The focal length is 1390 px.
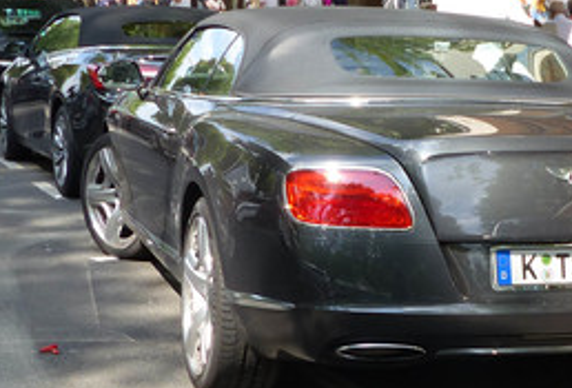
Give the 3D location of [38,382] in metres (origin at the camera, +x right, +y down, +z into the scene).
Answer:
(-0.99, 0.76, 5.74)

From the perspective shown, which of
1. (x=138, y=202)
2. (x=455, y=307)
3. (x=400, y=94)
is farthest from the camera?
(x=138, y=202)

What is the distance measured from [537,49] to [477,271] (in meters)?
1.91

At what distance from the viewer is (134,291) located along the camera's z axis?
7454mm

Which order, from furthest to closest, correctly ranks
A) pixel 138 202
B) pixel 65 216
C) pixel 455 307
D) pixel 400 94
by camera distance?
1. pixel 65 216
2. pixel 138 202
3. pixel 400 94
4. pixel 455 307

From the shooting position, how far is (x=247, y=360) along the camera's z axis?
510cm

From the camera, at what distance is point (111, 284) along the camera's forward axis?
7634 mm

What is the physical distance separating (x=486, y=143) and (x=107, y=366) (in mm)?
2176

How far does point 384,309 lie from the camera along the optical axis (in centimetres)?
443

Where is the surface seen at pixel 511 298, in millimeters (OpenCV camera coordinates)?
(720, 334, 4419)

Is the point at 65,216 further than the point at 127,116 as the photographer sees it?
Yes

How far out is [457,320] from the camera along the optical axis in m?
4.39

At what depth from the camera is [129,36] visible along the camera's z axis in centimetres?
1144

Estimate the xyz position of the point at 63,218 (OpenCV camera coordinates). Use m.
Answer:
(-1.54, 0.17, 9.93)

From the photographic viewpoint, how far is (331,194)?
4507 mm

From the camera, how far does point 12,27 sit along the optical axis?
1655cm

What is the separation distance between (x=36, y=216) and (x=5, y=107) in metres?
3.53

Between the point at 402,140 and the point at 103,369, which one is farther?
the point at 103,369

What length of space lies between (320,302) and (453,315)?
1.42ft

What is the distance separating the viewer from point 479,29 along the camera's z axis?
6.19m

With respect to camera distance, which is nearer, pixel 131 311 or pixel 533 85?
pixel 533 85

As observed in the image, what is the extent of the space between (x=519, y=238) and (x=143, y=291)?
342cm

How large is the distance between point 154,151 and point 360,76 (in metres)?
1.21
